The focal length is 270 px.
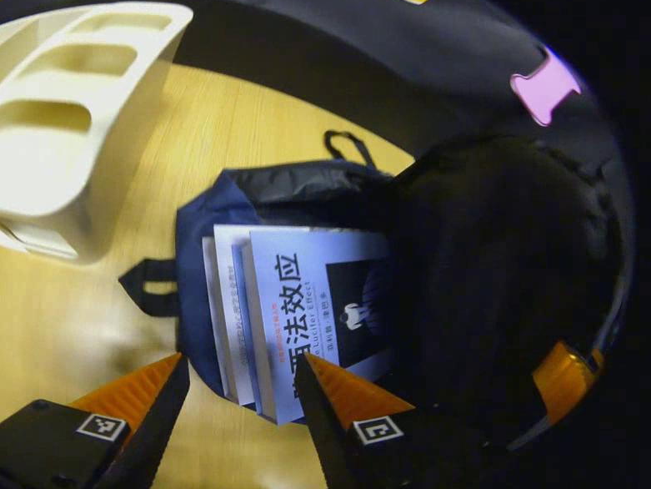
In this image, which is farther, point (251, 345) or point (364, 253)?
point (364, 253)

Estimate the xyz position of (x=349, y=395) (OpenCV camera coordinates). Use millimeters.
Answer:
(16, 75, 101)

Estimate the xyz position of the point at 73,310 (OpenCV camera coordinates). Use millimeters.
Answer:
(-223, 71, 150)

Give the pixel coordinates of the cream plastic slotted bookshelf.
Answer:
[36,123]

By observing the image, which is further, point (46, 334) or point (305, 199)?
point (305, 199)

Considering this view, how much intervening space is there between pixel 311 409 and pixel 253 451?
0.217 metres

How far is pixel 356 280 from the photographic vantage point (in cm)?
23.5

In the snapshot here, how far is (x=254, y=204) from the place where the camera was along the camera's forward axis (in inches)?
10.61

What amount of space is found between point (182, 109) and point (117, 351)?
0.361 m

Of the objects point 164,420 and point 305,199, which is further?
point 305,199

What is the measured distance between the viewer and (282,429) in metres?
0.240

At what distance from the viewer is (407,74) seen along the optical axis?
327 mm

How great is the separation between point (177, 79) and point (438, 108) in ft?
1.503

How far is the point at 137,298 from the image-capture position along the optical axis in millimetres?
190

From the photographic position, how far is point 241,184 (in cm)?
26.9

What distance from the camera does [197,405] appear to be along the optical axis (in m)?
0.194

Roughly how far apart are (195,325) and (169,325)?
0.107 feet

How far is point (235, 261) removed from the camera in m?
0.193
